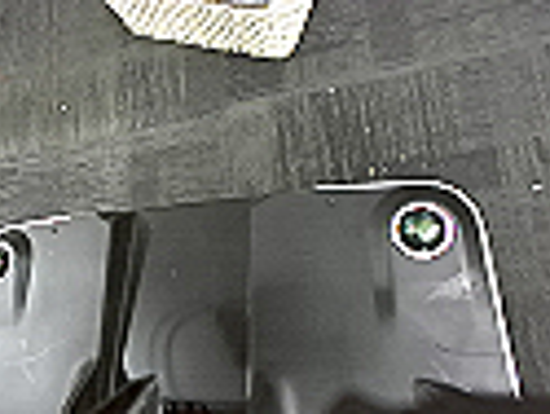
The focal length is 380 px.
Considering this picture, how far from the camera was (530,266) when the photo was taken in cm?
62.2

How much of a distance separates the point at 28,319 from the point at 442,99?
72.1 cm

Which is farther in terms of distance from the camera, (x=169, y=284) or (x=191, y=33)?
(x=191, y=33)

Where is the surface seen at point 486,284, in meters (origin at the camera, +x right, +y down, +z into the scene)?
(0.188, 0.070, 0.371)

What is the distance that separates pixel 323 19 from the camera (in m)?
0.749

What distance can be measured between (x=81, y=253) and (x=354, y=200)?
35.5 centimetres

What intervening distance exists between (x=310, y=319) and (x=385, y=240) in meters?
0.110

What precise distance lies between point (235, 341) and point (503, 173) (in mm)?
497

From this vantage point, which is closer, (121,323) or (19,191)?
(121,323)

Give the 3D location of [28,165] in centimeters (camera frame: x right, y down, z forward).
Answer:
(-58.1, -9.9, 84.3)

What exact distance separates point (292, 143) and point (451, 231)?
387 mm

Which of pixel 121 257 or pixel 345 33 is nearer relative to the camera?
pixel 121 257

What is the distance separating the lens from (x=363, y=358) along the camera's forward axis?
37.7 centimetres

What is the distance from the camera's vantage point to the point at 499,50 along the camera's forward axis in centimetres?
67.4

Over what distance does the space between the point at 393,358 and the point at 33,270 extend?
463 mm

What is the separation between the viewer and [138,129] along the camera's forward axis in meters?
0.795

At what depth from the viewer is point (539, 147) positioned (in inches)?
25.31

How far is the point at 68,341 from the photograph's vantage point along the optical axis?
0.459m

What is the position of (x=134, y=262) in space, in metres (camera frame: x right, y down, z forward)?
(-0.184, 0.072, 0.484)

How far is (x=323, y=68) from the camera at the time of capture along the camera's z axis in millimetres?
733

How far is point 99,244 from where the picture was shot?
48.6 cm
